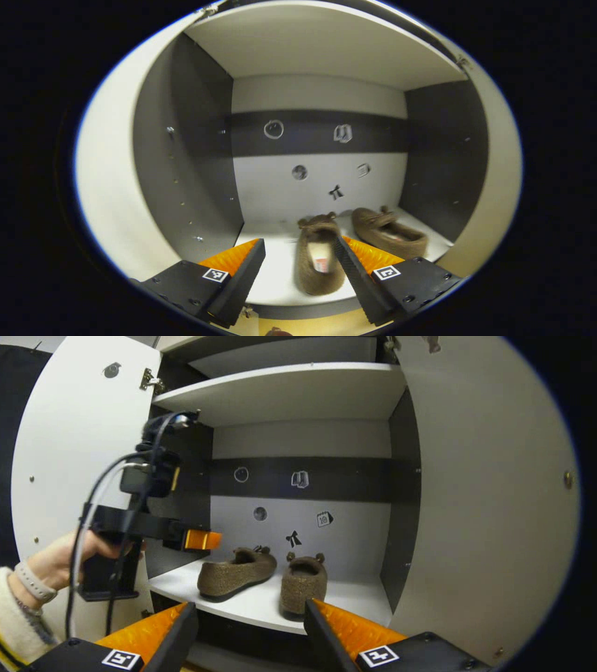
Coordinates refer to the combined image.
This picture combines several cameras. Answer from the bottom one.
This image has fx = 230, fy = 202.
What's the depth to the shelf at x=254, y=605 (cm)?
35.4
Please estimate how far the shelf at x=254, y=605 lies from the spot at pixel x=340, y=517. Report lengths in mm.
312
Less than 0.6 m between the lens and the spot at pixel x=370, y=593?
Yes
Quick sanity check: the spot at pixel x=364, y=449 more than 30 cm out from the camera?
Yes
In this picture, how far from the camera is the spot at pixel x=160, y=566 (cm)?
40.7
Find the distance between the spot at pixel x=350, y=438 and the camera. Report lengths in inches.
21.3
